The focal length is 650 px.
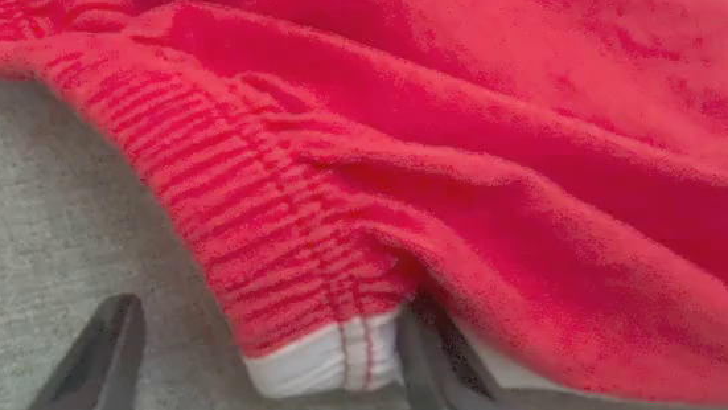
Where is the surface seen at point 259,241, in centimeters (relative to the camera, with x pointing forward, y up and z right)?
(8.9, -0.5, -1.5)

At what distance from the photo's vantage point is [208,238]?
0.290 ft

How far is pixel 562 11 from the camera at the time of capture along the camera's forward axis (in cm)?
12.7

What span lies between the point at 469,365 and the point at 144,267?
5.4cm

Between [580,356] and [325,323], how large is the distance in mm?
40

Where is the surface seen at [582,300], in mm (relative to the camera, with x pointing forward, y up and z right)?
(104, -15, 32)

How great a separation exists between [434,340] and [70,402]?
51 mm

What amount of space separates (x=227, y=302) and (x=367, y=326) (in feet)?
0.069

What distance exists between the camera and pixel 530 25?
123mm

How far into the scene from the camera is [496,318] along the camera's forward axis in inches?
3.86

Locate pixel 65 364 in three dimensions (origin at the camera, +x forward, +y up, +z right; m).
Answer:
(0.084, -0.022, -0.042)

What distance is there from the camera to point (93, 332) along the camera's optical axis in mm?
89

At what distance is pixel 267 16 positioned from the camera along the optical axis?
0.111 metres

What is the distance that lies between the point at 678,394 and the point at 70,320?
0.096 m

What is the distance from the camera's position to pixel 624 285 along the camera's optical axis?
10.2 centimetres

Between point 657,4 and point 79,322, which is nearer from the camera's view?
point 79,322

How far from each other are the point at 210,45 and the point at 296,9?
16 mm

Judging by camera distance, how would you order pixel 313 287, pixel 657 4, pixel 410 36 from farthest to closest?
pixel 657 4
pixel 410 36
pixel 313 287

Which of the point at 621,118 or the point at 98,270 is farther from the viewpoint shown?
the point at 621,118

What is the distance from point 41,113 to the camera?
0.375 feet

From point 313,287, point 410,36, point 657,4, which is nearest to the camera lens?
point 313,287

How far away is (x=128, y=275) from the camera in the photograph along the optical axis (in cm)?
10.2

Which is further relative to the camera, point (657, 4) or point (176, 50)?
point (657, 4)
